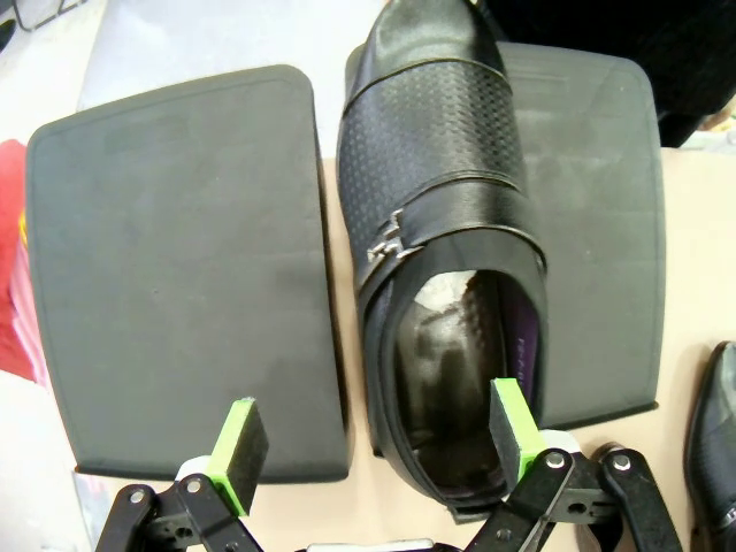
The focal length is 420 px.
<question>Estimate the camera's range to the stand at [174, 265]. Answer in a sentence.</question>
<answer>The distance between the camera and the stand at [174, 265] comes out to 22.4 cm.</answer>
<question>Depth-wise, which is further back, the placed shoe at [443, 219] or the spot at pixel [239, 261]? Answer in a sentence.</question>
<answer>Between the placed shoe at [443, 219] and the spot at pixel [239, 261], the object deeper in the scene is the spot at pixel [239, 261].</answer>
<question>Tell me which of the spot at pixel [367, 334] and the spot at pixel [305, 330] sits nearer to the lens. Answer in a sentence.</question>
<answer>Looking at the spot at pixel [367, 334] and the spot at pixel [305, 330], what sits nearer the lens is the spot at pixel [367, 334].</answer>
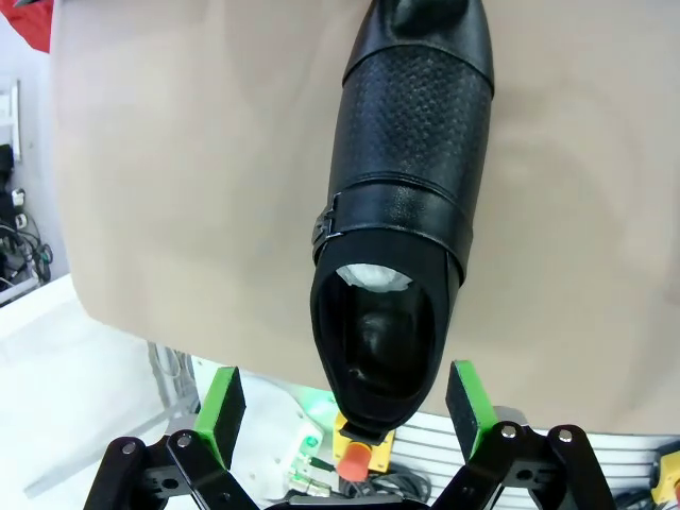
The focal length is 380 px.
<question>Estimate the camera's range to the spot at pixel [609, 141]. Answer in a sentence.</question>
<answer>The distance between the camera and the spot at pixel [609, 141] comes out to 18.9 cm.</answer>
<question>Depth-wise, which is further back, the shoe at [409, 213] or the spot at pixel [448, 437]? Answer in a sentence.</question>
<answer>Between the shoe at [409, 213] and the spot at pixel [448, 437], the object deeper in the scene is the spot at pixel [448, 437].</answer>
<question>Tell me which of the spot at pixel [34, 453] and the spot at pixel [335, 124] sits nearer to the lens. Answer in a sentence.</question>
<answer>Looking at the spot at pixel [34, 453] and the spot at pixel [335, 124], what sits nearer the lens is the spot at pixel [335, 124].</answer>
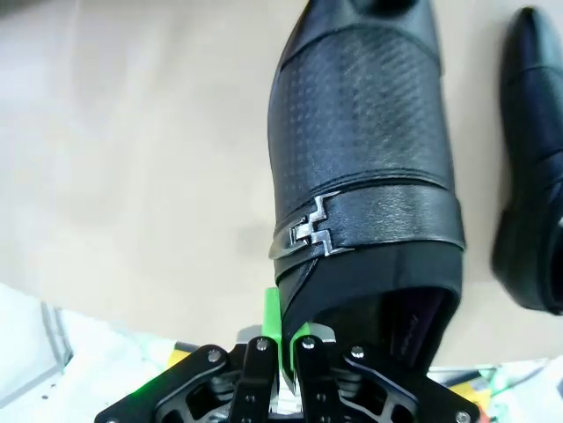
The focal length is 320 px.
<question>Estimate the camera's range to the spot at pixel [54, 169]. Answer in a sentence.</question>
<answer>The distance between the camera and the spot at pixel [54, 169] comes out to 27.7 cm.</answer>
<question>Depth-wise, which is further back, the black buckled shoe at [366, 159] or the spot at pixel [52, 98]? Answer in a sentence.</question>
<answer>Between the black buckled shoe at [366, 159] and the spot at pixel [52, 98], the object deeper in the scene is the spot at pixel [52, 98].</answer>
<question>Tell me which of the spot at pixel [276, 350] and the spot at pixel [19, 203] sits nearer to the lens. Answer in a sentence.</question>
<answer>Looking at the spot at pixel [276, 350] and the spot at pixel [19, 203], what sits nearer the lens is the spot at pixel [276, 350].</answer>
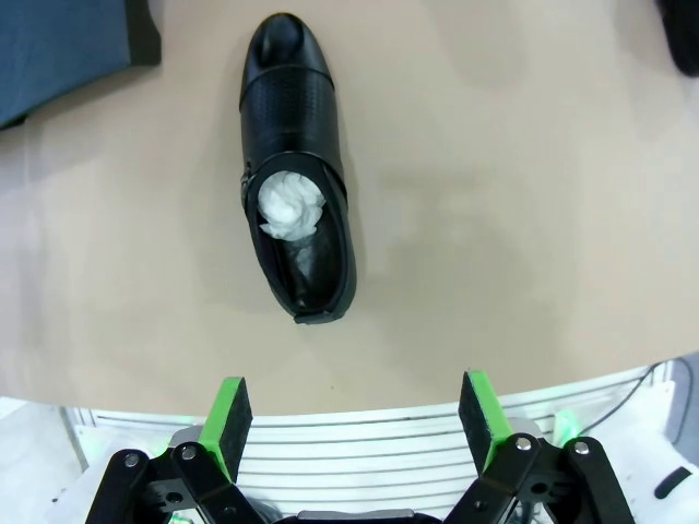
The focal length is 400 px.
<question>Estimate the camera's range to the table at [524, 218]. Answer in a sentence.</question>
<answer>The distance between the camera and the table at [524, 218] comes out to 34.7 cm.</answer>
